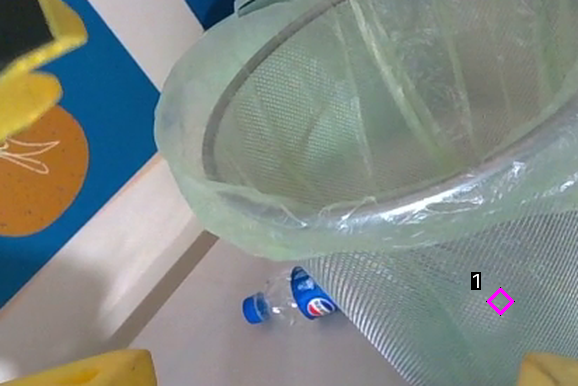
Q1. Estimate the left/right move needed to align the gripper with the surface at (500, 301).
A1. 0.089 m right.

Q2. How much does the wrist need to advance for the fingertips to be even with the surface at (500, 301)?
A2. 0.166 m.

